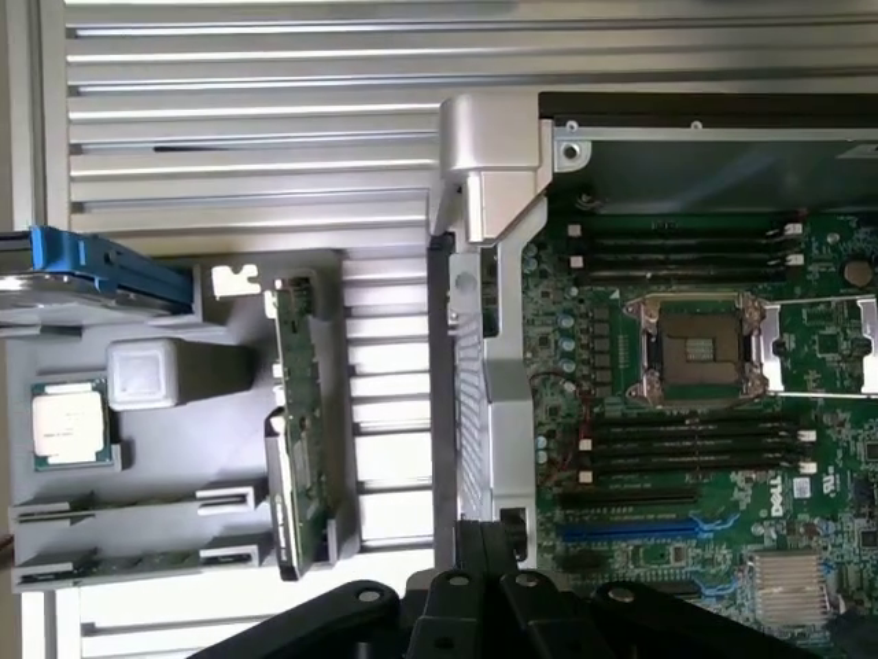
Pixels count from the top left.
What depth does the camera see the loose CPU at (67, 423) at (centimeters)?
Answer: Approx. 33.4 centimeters
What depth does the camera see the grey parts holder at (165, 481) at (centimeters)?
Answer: Approx. 34.9 centimeters
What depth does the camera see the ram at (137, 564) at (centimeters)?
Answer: Approx. 34.3 centimeters
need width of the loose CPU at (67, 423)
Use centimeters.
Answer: Approx. 4.7 centimeters
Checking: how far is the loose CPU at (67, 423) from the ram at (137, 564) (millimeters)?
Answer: Approx. 100 millimeters
